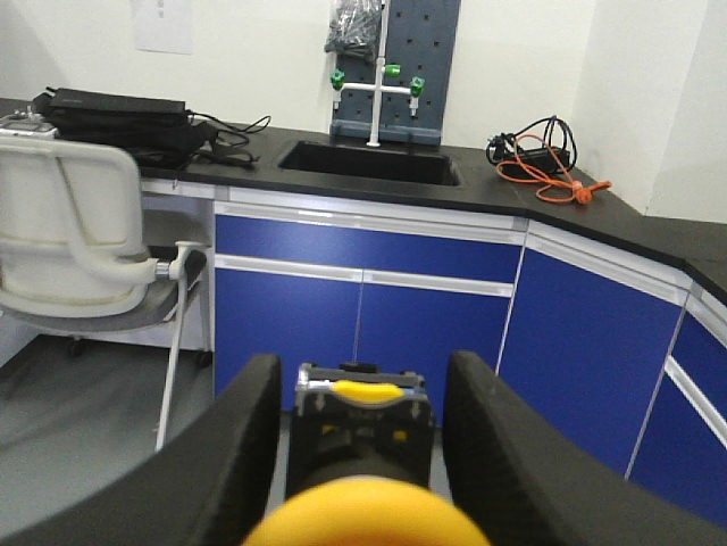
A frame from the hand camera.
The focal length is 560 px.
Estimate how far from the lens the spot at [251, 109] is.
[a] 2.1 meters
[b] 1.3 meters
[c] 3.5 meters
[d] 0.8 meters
[a]
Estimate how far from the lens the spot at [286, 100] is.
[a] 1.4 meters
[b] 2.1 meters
[b]
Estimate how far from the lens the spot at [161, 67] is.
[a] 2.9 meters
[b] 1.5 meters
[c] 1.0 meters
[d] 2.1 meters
[d]
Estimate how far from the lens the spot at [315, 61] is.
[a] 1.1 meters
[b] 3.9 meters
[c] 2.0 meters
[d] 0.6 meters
[c]
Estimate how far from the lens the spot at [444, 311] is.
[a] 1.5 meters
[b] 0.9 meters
[a]
